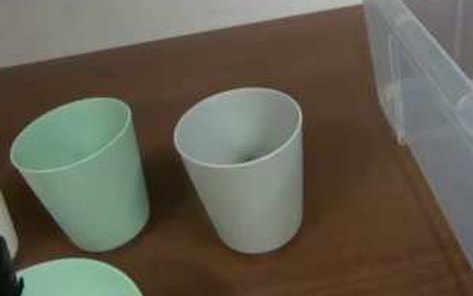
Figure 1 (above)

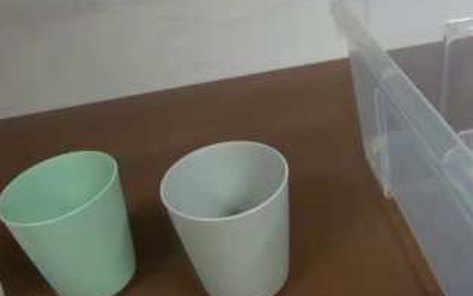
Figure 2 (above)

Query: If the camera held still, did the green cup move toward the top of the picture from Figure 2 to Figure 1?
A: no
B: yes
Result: B: yes
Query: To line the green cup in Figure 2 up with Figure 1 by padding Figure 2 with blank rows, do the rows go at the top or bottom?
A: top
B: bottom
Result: B: bottom
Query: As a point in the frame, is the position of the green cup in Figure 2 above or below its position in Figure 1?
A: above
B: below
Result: B: below
